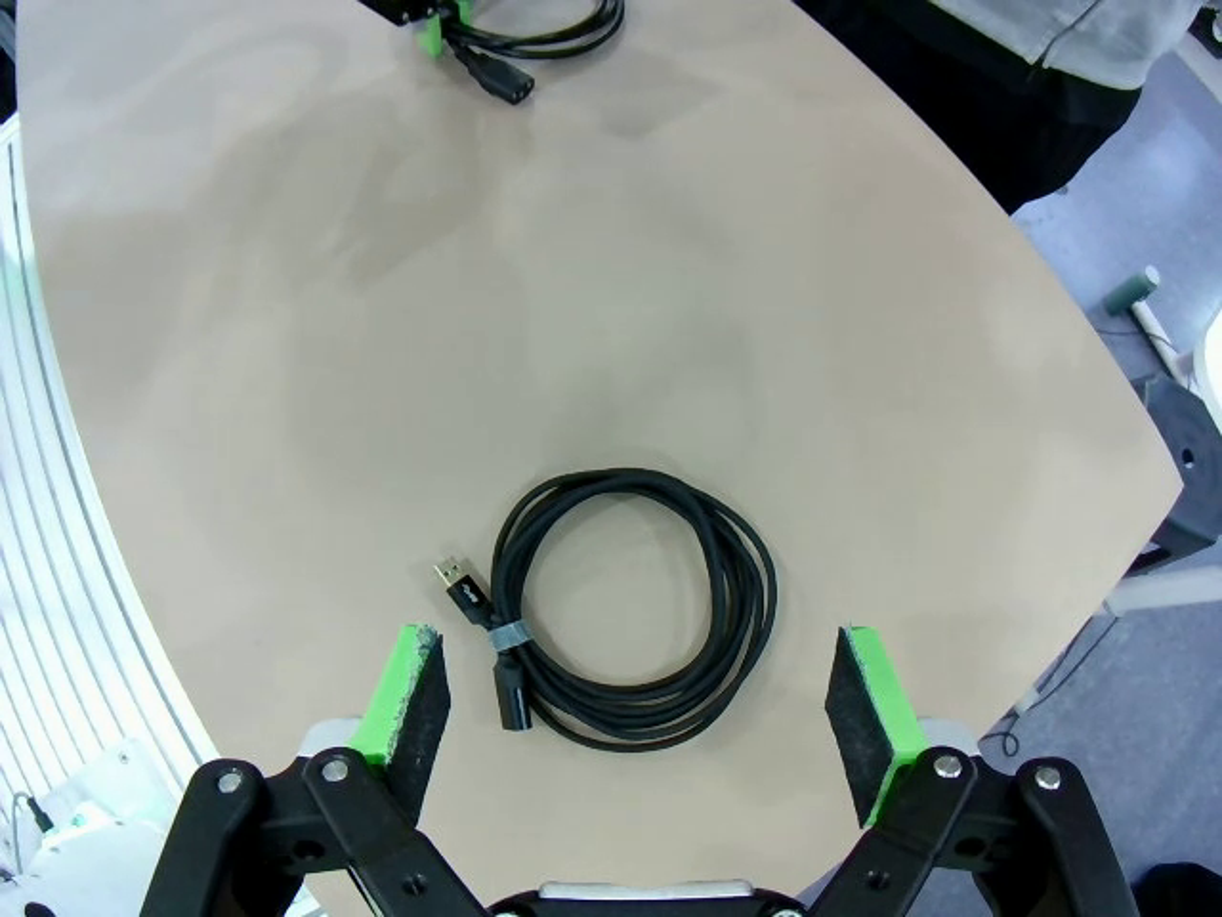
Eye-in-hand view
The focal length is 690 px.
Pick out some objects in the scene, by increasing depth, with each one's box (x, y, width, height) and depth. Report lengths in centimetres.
- coiled black USB cable: [437, 468, 340, 285]; 31.9 cm
- green cylinder: [1102, 266, 59, 49]; 124.9 cm

